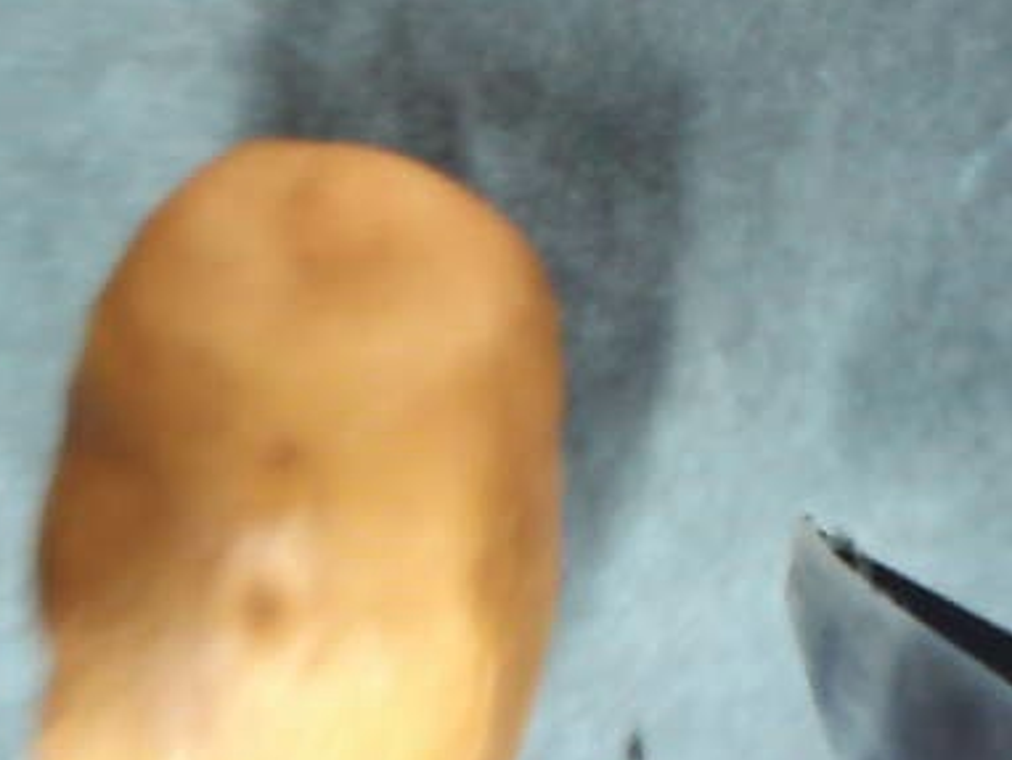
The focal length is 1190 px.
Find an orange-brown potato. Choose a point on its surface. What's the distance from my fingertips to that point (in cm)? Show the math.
Where the fingertips would meet: at (401, 552), depth ≈ 13.4 cm
Orange-brown potato: at (303, 530), depth ≈ 11.2 cm
Forward = object depth - fingertip depth = 11.2 - 13.4 = -2.2 cm
Right of the fingertips ≈ -0.9 cm
Down from the fingertips ≈ -0.6 cm
Total distance = √(forward² + right² + down²) = √((-2.2)² + (-0.9)² + (-0.6)²) = 2.5 cm
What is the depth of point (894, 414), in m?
0.154
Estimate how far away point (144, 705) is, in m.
0.115
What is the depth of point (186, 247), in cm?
12.2
